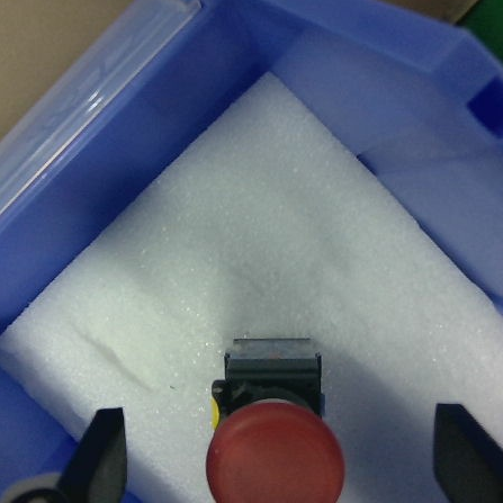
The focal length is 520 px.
Q: How much left-right adjustment before the fingers are lined up with the red button?
A: 0.002m left
